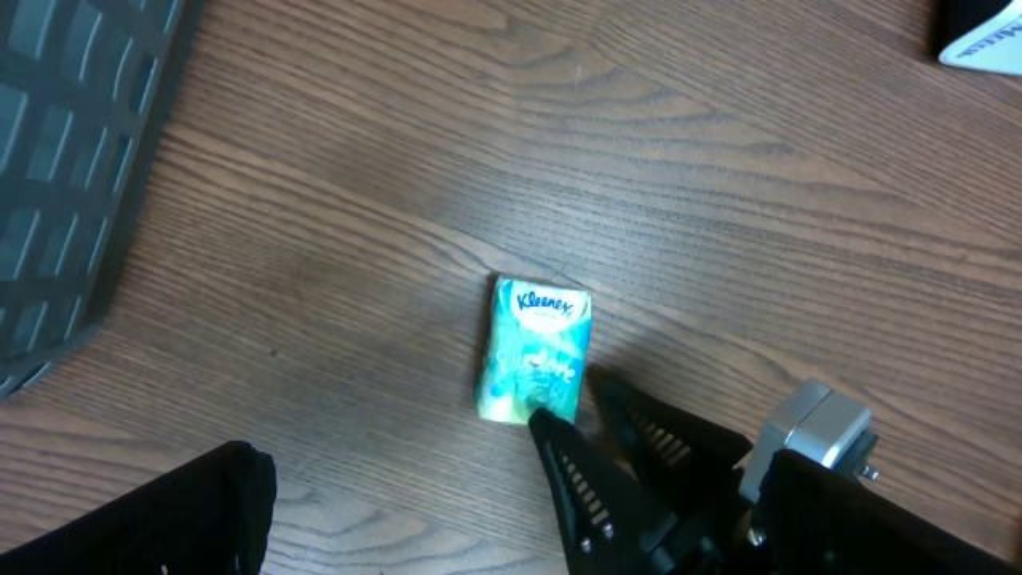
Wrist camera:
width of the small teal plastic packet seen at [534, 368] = 5 cm
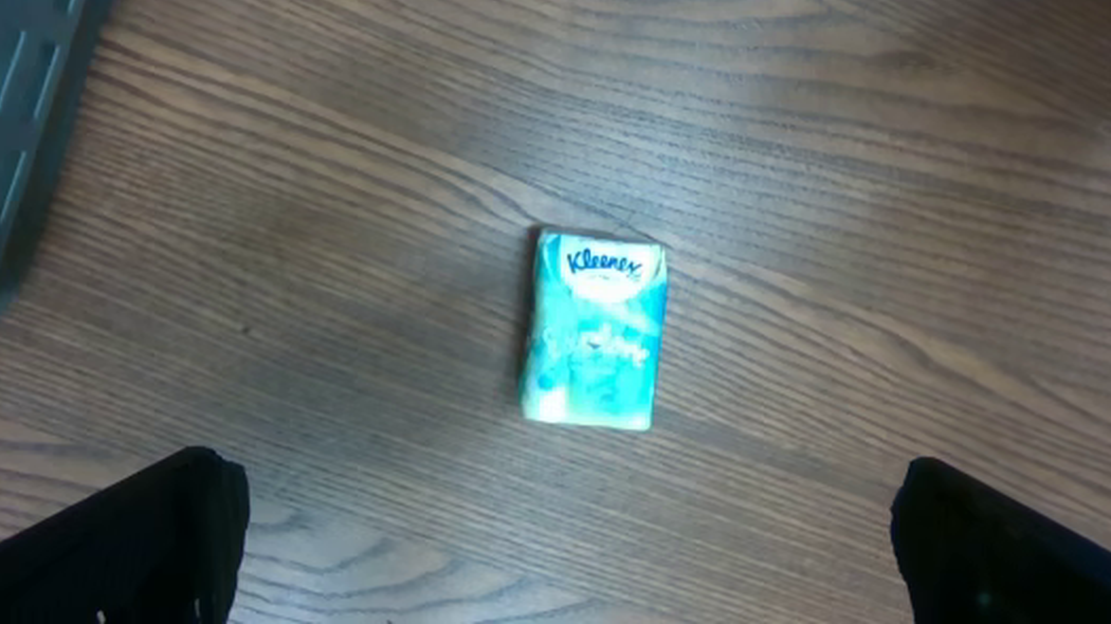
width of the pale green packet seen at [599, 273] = 5 cm
